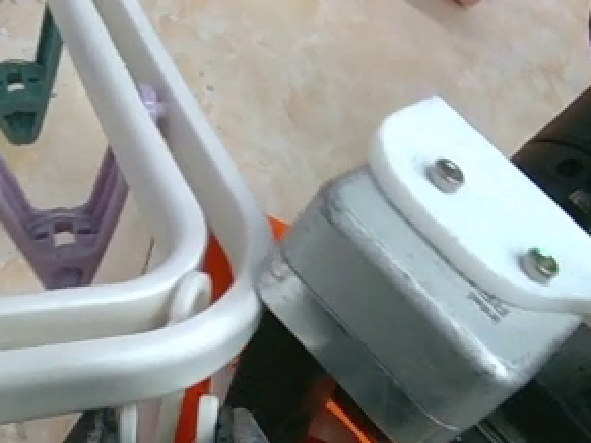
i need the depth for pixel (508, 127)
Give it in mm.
I'd estimate 509 mm.

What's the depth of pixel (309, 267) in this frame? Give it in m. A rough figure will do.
Pixel (309, 267) sits about 0.14 m away.

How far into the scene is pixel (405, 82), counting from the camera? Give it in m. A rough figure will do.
Approximately 0.48 m.

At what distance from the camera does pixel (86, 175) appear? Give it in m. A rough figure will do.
Depth: 0.34 m.

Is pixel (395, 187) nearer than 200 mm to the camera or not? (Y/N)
Y

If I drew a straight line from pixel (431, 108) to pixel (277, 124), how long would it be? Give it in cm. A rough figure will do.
My estimate is 26 cm.

